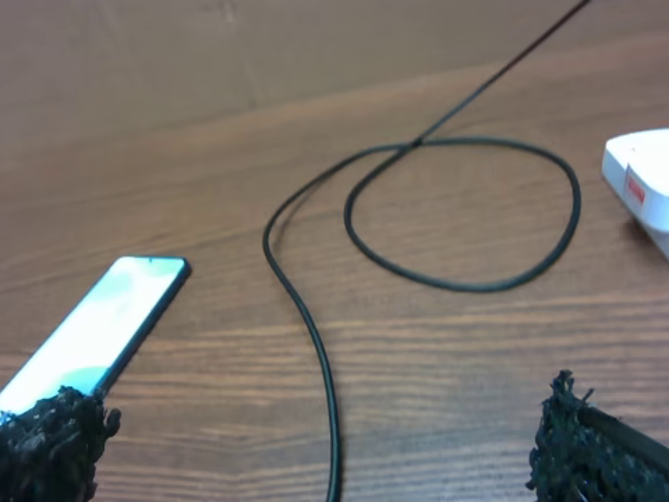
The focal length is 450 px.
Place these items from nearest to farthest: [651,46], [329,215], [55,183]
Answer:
[329,215] → [651,46] → [55,183]

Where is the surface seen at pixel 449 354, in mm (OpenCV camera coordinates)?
(62, 56, 248)

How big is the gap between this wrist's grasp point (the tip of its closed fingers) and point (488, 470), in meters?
0.140

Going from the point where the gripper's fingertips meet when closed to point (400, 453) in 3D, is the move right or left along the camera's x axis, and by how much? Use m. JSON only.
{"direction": "right", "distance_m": 0.033}

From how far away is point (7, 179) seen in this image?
607mm

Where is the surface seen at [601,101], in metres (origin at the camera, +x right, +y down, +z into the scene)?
(0.242, -0.136, 0.411)

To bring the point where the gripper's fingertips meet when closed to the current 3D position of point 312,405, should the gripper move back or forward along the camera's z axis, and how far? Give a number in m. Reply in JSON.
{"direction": "forward", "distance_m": 0.148}

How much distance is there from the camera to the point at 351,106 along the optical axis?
523 millimetres

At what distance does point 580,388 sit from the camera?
21.8 cm

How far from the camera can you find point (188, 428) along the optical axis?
24.8 cm

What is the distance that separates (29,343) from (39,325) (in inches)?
0.74

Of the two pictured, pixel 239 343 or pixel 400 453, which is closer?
pixel 400 453

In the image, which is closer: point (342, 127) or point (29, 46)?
point (342, 127)

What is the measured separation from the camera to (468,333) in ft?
0.837

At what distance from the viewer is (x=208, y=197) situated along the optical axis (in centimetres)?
43.8

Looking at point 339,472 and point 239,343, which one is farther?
point 239,343

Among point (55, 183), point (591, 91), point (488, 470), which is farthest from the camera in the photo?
point (55, 183)

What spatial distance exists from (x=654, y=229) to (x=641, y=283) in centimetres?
3.1

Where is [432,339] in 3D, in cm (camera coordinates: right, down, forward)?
(5.6, 5.0, 25.8)

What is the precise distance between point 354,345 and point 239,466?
0.090 metres

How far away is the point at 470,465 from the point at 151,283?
25.3cm

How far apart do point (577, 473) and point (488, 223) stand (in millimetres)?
252

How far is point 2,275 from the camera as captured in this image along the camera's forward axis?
0.417 meters

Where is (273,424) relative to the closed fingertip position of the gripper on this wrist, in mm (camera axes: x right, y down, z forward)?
(-30, 58, 144)

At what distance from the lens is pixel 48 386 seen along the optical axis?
0.928 ft

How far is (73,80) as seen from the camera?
0.586 m

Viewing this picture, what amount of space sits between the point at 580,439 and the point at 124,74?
2.113 ft
